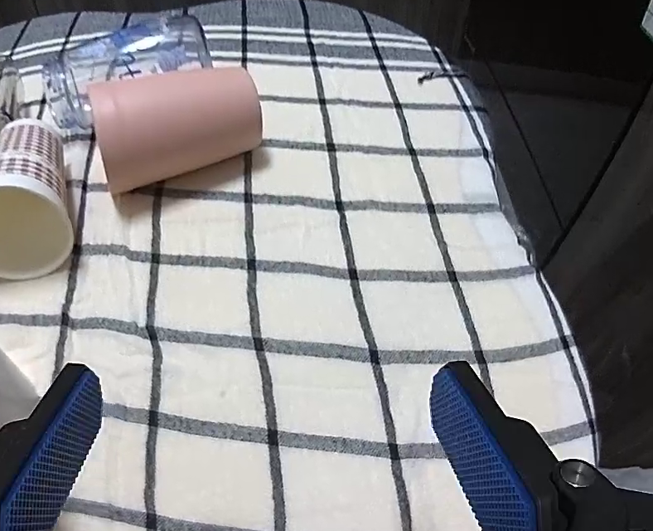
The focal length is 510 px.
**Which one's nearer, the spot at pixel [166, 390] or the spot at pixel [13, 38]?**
the spot at pixel [166, 390]

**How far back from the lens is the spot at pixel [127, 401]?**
roughly 24.0 centimeters

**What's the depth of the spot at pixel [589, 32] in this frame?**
roughly 57.2 centimeters

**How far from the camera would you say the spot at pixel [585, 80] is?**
roughly 60.4 centimeters

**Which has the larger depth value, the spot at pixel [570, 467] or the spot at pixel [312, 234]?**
the spot at pixel [312, 234]

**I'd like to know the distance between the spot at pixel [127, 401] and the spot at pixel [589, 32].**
roughly 68.5 centimeters

